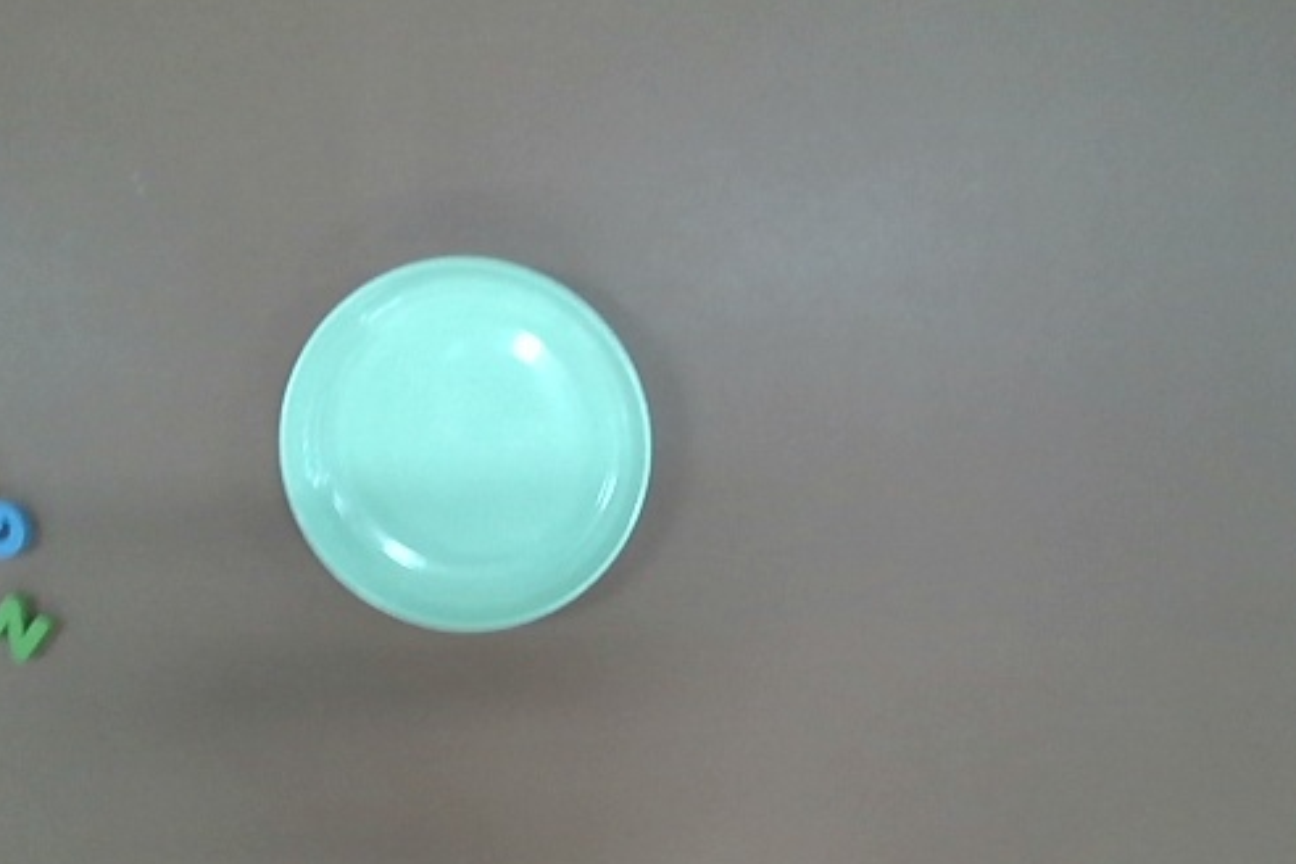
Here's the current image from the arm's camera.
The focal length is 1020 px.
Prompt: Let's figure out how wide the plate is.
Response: About 197 mm.

